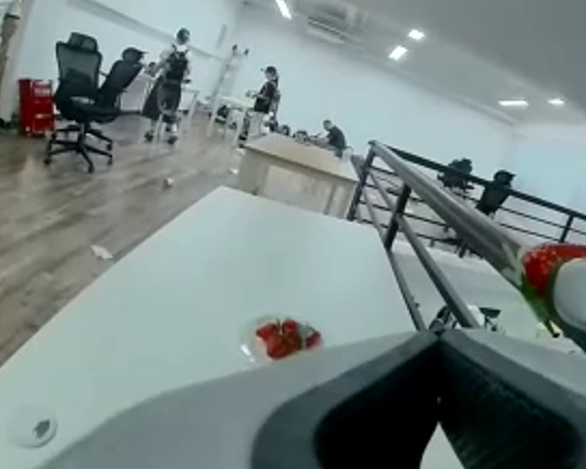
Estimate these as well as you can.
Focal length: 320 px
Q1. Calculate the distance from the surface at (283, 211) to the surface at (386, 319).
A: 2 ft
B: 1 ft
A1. A

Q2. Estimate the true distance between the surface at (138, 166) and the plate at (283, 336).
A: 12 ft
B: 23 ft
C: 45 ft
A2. A

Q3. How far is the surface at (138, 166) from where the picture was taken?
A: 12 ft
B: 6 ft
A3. A

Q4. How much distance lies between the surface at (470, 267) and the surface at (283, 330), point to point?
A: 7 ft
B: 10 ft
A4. B

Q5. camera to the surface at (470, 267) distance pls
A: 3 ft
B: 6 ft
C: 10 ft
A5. C

